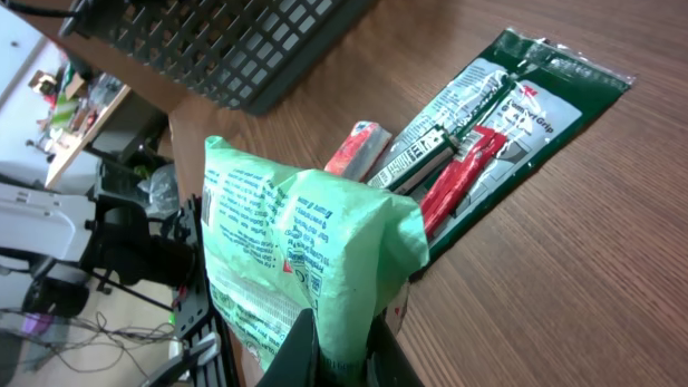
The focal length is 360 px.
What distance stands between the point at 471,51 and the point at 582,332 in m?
0.300

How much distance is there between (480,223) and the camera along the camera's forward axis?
31.5cm

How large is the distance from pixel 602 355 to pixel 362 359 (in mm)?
233

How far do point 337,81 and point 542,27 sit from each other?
272mm

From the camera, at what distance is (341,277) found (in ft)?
0.243

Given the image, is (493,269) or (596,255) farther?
(493,269)

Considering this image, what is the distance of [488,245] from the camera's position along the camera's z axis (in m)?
0.302

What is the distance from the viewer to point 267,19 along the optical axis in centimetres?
52.3

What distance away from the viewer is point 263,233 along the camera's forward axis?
0.099 metres

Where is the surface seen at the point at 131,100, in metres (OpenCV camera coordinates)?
(-1.273, -0.554, 2.147)

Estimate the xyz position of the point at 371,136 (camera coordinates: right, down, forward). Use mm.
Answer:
(31, -63, 402)

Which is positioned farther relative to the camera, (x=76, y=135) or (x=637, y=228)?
(x=76, y=135)

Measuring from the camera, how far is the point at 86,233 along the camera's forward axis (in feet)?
1.310

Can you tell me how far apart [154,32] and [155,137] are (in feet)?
7.207

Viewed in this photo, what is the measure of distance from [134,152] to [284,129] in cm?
224.7

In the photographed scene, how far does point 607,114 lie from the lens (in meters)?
0.289

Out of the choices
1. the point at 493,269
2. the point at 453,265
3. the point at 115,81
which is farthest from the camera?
the point at 115,81

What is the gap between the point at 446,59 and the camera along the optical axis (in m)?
0.420

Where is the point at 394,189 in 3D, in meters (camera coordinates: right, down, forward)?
(0.048, -0.004, 0.347)

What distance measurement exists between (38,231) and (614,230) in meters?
0.530

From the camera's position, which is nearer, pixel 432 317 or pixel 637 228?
pixel 637 228

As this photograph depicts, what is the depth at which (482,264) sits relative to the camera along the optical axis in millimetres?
299

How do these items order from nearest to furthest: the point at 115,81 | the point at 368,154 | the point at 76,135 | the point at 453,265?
the point at 453,265, the point at 368,154, the point at 115,81, the point at 76,135
